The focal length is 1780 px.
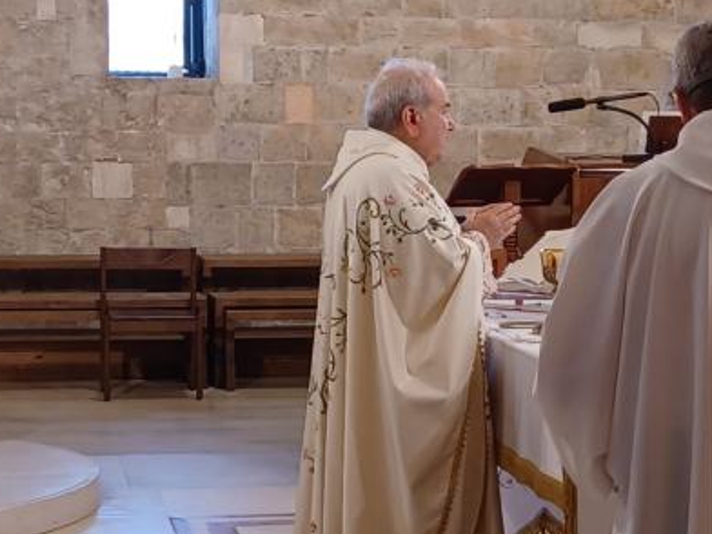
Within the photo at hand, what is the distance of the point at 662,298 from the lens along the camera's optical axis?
2.95 m

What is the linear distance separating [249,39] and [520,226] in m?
5.96

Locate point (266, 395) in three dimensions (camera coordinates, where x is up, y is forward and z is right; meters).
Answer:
(-0.77, 10.70, -0.54)

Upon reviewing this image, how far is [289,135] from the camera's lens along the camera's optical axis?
11647 millimetres

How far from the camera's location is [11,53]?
37.1 ft

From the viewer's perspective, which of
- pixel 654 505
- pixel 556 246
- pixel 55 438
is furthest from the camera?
pixel 55 438

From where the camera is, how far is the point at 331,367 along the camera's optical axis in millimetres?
4533

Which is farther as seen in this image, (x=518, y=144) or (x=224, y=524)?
(x=518, y=144)

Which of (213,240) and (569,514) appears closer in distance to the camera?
(569,514)

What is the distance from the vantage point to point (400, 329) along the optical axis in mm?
4488

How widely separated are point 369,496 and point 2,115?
7401 millimetres

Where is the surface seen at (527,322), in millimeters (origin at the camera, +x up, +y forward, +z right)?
(-153, 4904, 475)

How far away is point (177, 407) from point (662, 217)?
7389 mm

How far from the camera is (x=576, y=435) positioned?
3.01m

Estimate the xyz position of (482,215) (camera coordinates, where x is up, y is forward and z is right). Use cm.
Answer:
(14, 481, 34)

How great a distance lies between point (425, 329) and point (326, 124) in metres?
7.24

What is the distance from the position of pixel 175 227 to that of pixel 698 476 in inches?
349

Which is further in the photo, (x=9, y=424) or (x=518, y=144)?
(x=518, y=144)

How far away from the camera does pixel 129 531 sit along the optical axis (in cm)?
659

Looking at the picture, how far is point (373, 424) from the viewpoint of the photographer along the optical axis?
4475mm

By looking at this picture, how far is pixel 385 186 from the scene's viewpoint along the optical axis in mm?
4511

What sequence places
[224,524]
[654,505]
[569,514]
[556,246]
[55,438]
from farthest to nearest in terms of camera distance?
1. [55,438]
2. [224,524]
3. [556,246]
4. [569,514]
5. [654,505]

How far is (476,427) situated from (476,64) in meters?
7.56
